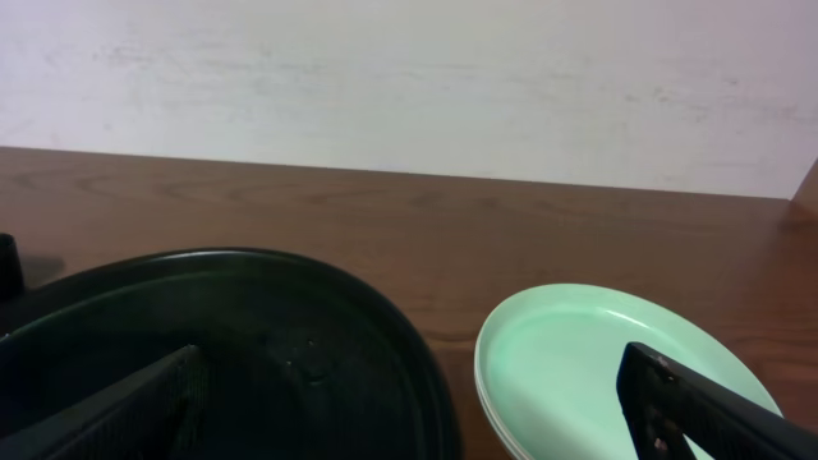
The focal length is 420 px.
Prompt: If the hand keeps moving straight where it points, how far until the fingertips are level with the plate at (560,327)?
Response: In the gripper's forward direction, the gap from the tips to the plate at (560,327) measures 7.9 in.

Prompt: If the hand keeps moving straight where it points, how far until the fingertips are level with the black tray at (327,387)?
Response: In the gripper's forward direction, the gap from the tips to the black tray measures 5.5 in.

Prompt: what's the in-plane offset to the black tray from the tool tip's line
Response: The horizontal and vertical correction to target the black tray is 2.1 in left and 5.7 in down.

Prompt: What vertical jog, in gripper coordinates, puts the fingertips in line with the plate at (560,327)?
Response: The gripper's vertical error to the plate at (560,327), expressed in its own frame, is 5.5 in down.

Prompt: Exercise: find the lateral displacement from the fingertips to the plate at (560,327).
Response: Compared with the fingertips, the plate at (560,327) sits off to the side by 4.9 in right.

